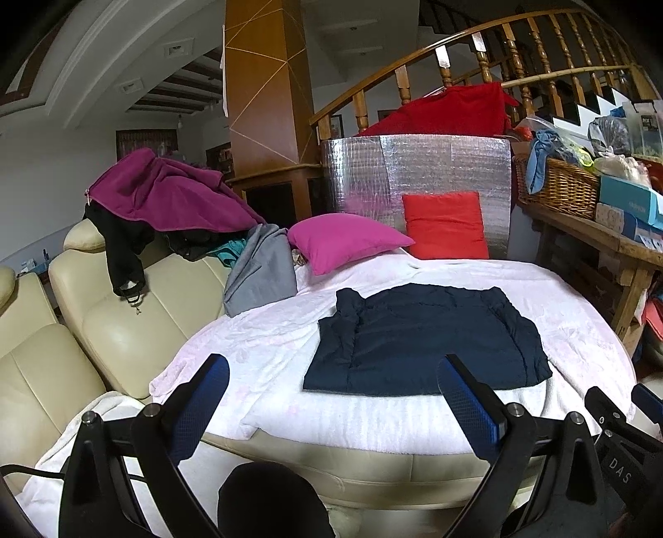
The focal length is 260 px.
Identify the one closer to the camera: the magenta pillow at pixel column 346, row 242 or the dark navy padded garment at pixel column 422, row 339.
dark navy padded garment
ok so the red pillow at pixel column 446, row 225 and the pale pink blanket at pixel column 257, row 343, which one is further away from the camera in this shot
red pillow
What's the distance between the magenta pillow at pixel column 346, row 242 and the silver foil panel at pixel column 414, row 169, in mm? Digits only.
644
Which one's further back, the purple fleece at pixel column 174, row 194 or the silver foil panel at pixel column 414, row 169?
silver foil panel
